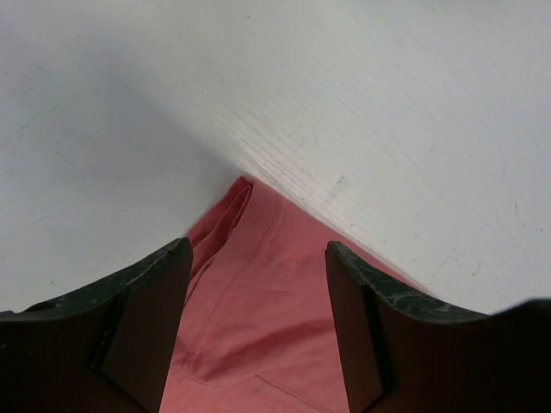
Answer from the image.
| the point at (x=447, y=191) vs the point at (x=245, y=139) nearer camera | the point at (x=245, y=139) |
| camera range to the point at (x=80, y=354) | 7 centimeters |
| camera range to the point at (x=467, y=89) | 22 centimeters |
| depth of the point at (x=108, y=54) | 17 centimeters |
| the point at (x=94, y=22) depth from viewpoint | 16 centimeters |
